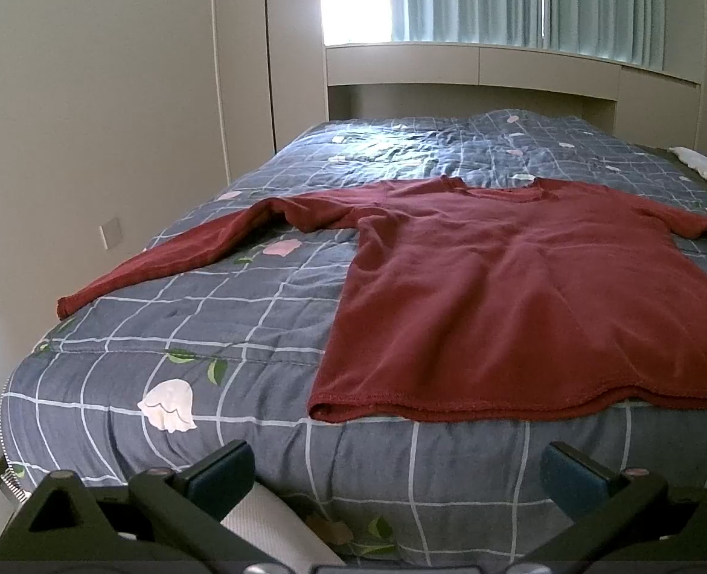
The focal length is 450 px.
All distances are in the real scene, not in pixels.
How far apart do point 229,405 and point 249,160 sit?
2.10 meters

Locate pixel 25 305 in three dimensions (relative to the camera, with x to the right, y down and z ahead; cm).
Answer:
(-94.5, 2.0, 103.2)

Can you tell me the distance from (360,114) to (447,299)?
228.9cm

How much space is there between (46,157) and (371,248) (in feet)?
3.89

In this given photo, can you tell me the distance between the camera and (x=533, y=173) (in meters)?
0.80

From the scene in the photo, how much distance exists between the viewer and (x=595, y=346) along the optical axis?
26.7cm

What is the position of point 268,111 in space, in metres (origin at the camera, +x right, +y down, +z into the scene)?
(-0.428, -0.867, 2.078)

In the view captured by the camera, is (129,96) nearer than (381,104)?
Yes

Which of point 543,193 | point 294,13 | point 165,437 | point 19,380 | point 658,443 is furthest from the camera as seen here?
point 294,13

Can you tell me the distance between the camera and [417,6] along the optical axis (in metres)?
2.12

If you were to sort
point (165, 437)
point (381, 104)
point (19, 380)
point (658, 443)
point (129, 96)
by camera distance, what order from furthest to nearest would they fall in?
point (381, 104) → point (129, 96) → point (19, 380) → point (165, 437) → point (658, 443)

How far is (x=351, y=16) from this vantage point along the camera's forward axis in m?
2.23

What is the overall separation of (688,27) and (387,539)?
2685mm

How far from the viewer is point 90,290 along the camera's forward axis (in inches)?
17.39

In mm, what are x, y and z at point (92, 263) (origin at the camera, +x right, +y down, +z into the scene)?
(-867, -100, 1310)

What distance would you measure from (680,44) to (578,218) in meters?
2.25

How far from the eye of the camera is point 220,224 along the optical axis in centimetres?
57.7

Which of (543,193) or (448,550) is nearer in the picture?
(448,550)

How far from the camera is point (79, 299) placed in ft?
1.42

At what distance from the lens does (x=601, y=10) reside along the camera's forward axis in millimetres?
1886

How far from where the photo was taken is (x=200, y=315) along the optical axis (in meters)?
0.38

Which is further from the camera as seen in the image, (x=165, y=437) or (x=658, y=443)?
(x=165, y=437)

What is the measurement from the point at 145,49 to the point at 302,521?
1794 mm
